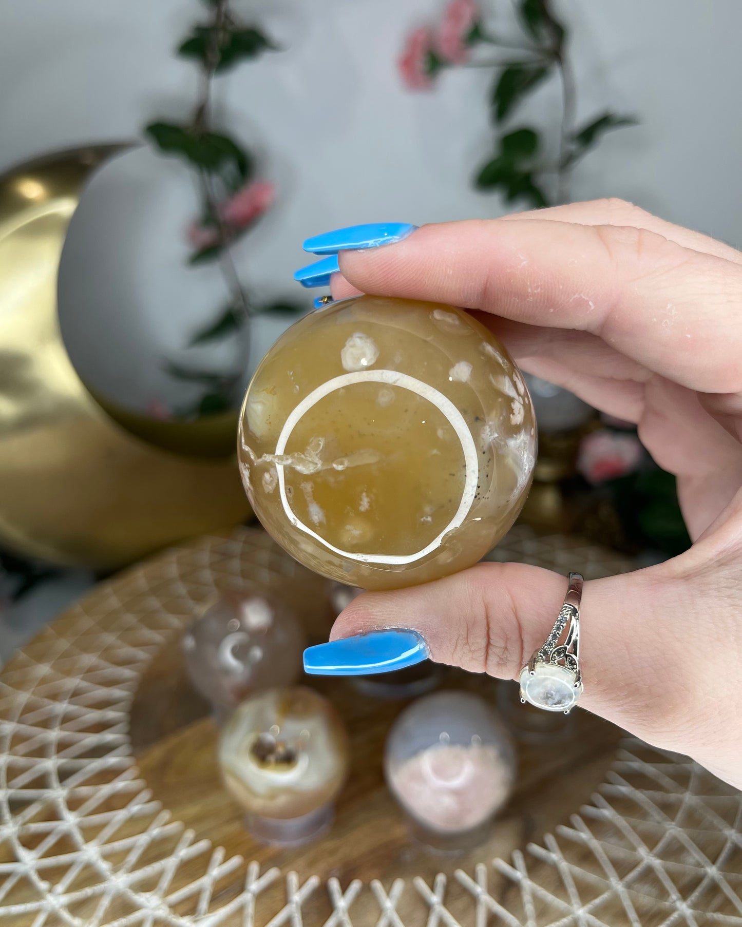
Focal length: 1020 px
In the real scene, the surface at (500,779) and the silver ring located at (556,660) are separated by 92 millimeters, point to point.
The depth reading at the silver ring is 185 millimeters.
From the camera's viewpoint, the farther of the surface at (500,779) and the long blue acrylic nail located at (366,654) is the surface at (500,779).
